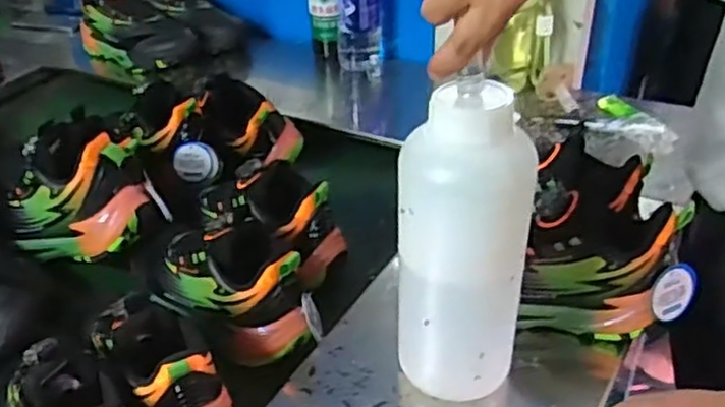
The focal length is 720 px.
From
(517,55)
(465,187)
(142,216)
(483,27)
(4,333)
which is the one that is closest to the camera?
(483,27)

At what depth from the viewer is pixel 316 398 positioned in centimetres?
59.4

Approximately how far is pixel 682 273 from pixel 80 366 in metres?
0.494

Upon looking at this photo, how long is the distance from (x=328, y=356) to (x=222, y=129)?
38.8 cm

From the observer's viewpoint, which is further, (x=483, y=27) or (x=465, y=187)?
(x=465, y=187)

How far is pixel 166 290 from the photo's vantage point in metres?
0.702

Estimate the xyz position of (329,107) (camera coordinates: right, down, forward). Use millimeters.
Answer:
(-59, -155, 1206)

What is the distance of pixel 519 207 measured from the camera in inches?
19.76

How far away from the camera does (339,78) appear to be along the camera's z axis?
1.156 metres

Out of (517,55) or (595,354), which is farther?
(517,55)

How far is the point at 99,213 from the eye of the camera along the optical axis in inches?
28.88

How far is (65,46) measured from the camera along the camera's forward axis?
156.2 centimetres

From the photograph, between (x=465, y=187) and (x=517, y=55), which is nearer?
(x=465, y=187)

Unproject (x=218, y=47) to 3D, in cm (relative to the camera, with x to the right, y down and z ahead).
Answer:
(-23.7, -25.0, 117.9)

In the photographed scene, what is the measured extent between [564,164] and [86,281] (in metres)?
0.528

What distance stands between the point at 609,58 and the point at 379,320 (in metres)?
0.618

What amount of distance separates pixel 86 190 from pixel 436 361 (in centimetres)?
39.0

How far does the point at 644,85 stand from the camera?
139.1 cm

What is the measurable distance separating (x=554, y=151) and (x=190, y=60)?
68.9 cm

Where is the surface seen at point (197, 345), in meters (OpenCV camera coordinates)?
(-0.140, 0.120, 0.589)

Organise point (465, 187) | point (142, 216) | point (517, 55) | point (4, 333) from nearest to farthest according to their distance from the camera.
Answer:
point (465, 187) < point (4, 333) < point (142, 216) < point (517, 55)

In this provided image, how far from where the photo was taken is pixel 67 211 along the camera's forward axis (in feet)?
2.362

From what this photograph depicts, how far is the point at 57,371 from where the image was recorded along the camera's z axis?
1.722 feet
